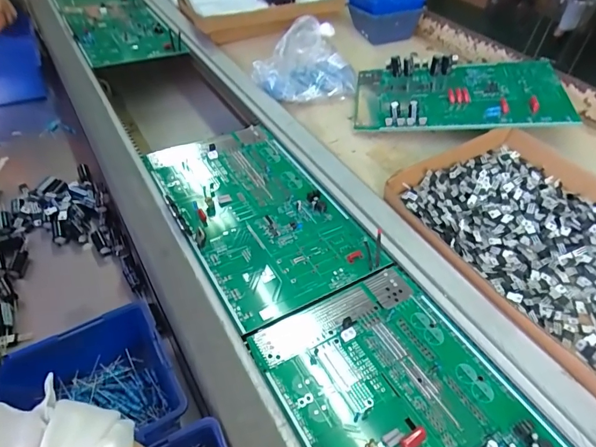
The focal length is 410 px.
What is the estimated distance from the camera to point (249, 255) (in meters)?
0.451

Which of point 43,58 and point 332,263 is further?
point 43,58

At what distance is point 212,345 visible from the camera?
14.15 inches

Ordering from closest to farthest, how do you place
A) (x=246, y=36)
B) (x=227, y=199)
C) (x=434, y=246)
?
(x=434, y=246) < (x=227, y=199) < (x=246, y=36)

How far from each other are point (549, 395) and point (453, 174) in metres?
0.287

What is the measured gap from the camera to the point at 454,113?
2.105 ft

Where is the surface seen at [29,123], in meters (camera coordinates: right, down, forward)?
(-0.479, -0.179, 0.732)

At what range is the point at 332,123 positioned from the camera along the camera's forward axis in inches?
25.27

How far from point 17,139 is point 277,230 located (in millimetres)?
523

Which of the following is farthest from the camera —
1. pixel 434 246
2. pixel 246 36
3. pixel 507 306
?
pixel 246 36

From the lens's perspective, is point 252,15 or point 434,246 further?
point 252,15

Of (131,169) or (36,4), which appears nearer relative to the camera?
(131,169)

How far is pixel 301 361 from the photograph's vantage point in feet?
1.204

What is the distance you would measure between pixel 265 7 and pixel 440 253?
2.446 feet

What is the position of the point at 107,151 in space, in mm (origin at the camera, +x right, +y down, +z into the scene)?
(-270, -102, 579)

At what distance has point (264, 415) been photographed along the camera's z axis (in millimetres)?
320

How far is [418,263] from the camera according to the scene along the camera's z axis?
0.441 meters

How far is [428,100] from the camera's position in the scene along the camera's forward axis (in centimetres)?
65.8

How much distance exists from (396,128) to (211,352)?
0.427 meters

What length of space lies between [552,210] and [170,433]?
18.32 inches

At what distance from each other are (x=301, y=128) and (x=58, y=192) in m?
0.354

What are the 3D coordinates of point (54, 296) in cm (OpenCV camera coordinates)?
(-28.3, 8.5, 47.6)

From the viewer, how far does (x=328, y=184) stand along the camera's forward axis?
0.548m
